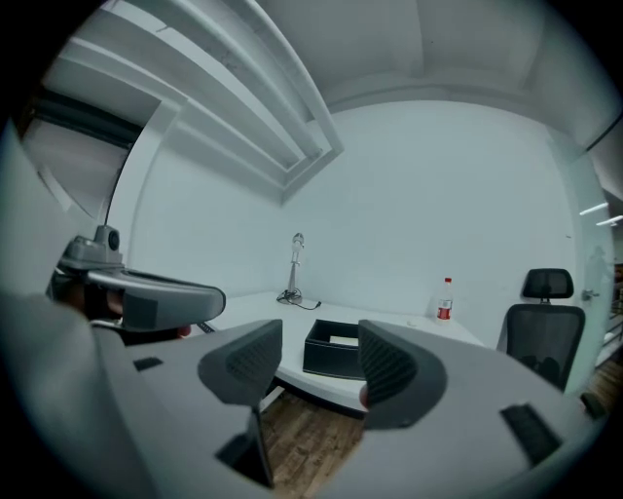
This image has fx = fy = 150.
Need depth of point column 260, row 376 from the camera. Report lengths in cm. Around 7.0 cm.
Point column 200, row 173 is less than 30 cm from camera, true? Reply YES or NO. NO
is point column 296, row 113 nearer to camera compared to point column 325, row 339
Reply YES or NO. NO
So which is further, point column 211, row 169 or point column 257, row 134? It's point column 257, row 134.
Is point column 253, row 279 out past 42 cm from the camera? Reply YES or NO. YES
Distance, point column 296, row 113 to point column 211, row 169 (cm)? It's about 63.7 cm.
